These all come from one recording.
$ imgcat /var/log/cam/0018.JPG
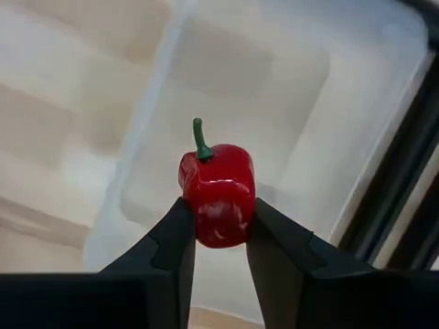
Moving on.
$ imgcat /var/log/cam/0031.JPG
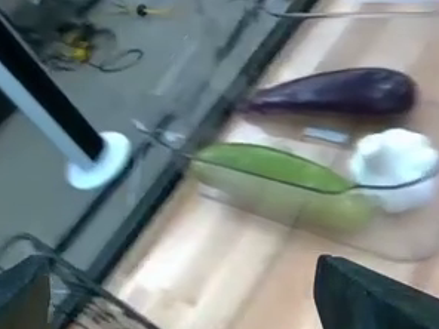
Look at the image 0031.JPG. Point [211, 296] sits 399 millimeters from the camera.
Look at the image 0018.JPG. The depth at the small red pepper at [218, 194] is 90 millimeters.
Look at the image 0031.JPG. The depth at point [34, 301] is 88 millimeters.
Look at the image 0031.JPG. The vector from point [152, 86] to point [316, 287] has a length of 2115 millimeters.
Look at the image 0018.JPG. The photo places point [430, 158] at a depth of 249 millimeters.
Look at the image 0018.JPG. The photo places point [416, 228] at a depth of 257 millimeters.
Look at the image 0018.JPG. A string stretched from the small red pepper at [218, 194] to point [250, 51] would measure 147 millimeters.
